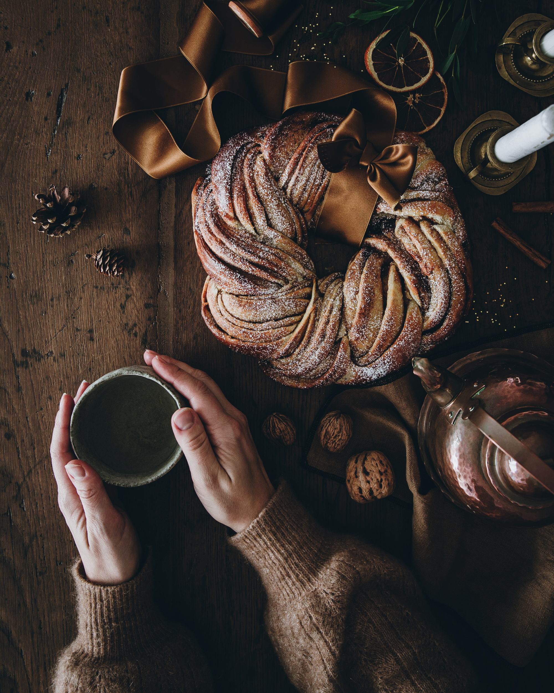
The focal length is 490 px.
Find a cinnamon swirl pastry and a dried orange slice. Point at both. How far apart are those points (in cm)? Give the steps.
Cinnamon swirl pastry: pixel (286, 280), depth: about 43.8 cm
Dried orange slice: pixel (401, 66), depth: about 46.7 cm
Difference across the image: about 23.7 cm
Depth difference = 46.7 - 43.8 = 2.9 cm
Distance = sqrt(difference across the image^2 + depth difference^2) = sqrt(23.7^2 + 2.9^2) = 23.9 cm
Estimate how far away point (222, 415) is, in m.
0.452
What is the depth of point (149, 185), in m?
0.491
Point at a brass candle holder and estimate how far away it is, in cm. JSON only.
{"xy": [485, 157], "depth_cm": 46.8}
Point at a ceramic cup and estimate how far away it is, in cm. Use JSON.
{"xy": [127, 427], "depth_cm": 43.4}
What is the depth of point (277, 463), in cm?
48.9
